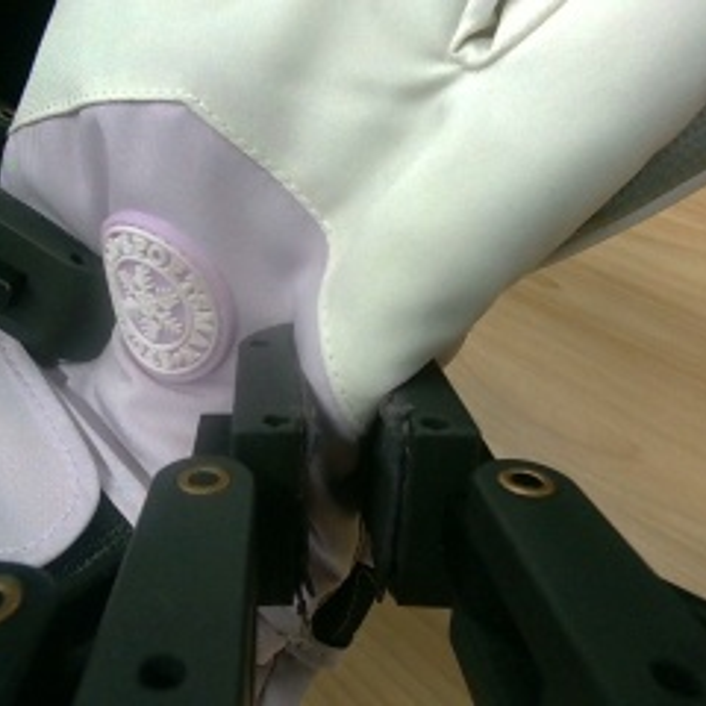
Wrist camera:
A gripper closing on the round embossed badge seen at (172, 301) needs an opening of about 1.8cm.
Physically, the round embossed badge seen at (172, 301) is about 2.7cm in length.
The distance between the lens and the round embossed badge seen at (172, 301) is 10.3cm.
